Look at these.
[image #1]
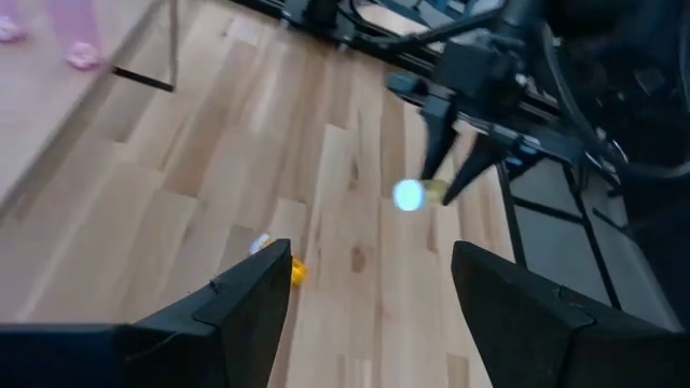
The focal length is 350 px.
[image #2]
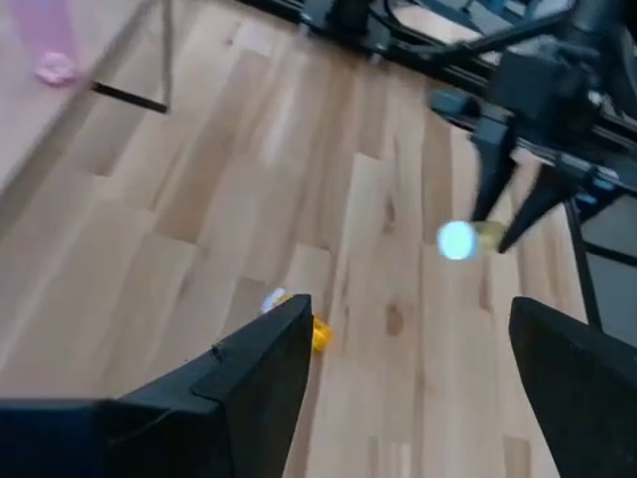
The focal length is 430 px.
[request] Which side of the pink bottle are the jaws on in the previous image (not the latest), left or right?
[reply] right
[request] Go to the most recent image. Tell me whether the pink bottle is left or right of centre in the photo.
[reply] left
